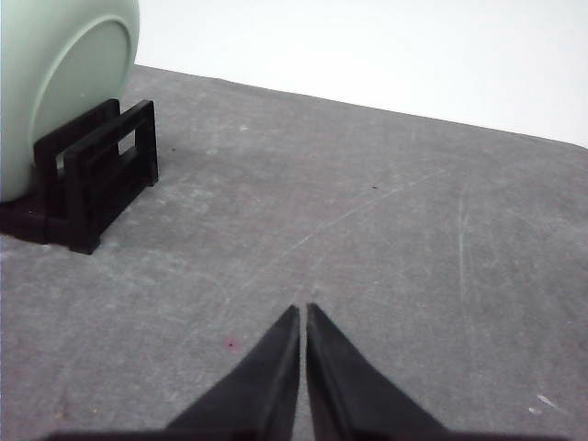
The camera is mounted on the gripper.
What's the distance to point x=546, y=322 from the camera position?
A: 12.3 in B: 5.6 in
A: 12.3 in
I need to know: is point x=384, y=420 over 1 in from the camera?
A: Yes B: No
A: Yes
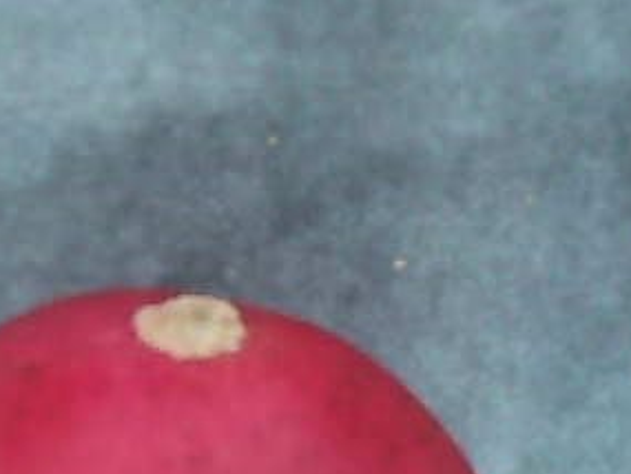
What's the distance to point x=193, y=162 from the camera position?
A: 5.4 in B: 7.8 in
A: 5.4 in
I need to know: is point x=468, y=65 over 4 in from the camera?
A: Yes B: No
A: Yes
